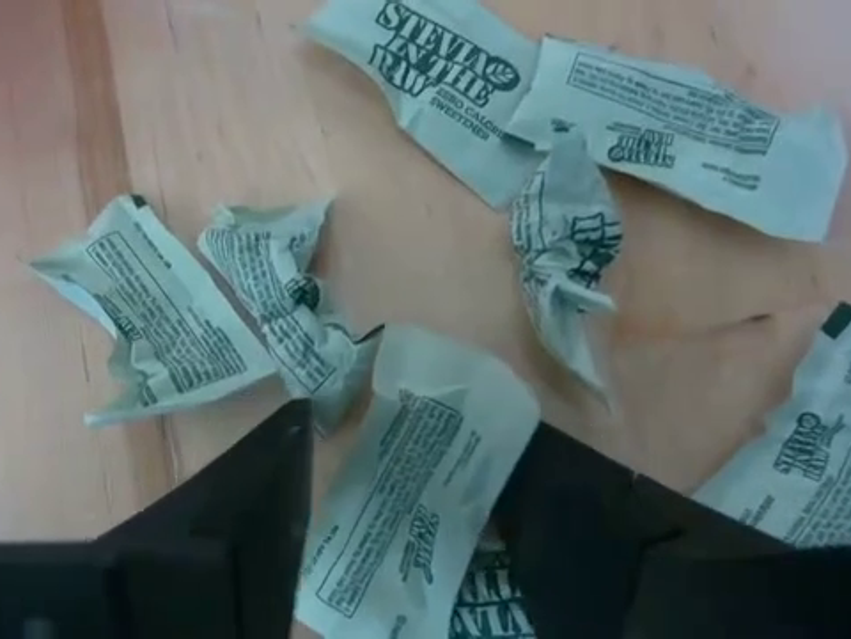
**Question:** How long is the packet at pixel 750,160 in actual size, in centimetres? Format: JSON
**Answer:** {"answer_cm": 6.0}

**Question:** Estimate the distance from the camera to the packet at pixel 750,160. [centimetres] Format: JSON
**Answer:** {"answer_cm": 11.1}

